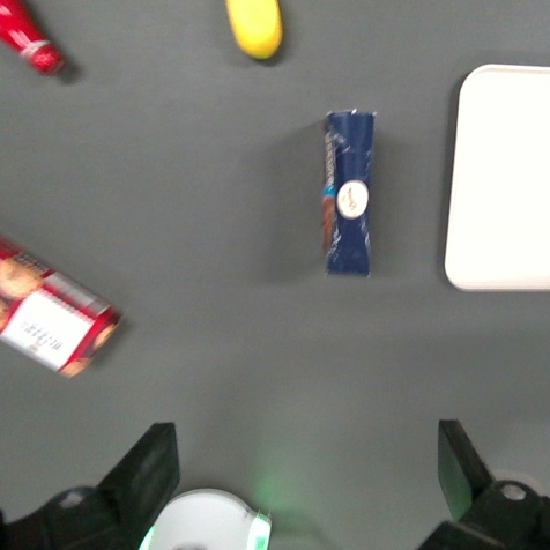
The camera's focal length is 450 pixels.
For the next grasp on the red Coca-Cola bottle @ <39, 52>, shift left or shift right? left
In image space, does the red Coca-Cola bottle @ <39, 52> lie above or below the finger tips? Above.
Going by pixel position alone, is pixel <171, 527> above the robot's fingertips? No.
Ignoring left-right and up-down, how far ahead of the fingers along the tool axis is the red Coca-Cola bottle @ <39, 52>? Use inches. Approximately 10.6in.
